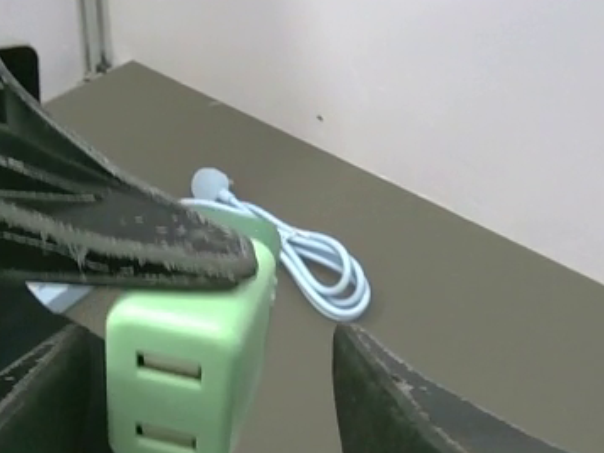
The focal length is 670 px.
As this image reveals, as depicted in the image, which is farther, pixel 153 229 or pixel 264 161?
pixel 264 161

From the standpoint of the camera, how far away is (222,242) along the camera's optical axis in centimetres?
12.8

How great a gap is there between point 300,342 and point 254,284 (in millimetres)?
428

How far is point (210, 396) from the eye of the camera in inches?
4.81

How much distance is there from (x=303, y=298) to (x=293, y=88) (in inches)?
10.83

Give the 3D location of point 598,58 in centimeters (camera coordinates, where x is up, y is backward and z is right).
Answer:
(13.4, -56.2, 23.5)

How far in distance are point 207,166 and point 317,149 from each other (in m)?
0.131

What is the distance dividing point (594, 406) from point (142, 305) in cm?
51.1

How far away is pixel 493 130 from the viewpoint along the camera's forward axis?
644 millimetres

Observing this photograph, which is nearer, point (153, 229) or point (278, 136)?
point (153, 229)

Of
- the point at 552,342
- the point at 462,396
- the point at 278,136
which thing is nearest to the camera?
the point at 462,396

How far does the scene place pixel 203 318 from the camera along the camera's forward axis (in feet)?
0.387

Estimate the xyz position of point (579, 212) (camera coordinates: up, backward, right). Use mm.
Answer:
(13, -637, 252)

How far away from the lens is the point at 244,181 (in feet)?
2.306

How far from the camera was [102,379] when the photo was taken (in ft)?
0.477

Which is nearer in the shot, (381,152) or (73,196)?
(73,196)

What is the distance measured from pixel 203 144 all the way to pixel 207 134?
0.021 meters

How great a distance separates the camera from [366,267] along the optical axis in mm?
626

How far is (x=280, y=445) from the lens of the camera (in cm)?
47.3

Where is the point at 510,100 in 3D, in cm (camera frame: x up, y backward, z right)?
(11.3, -62.1, 18.5)

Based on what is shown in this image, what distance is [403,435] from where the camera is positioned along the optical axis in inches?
3.64

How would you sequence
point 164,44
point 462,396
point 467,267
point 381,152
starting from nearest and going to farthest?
point 462,396
point 467,267
point 381,152
point 164,44

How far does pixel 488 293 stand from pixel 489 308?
0.019m
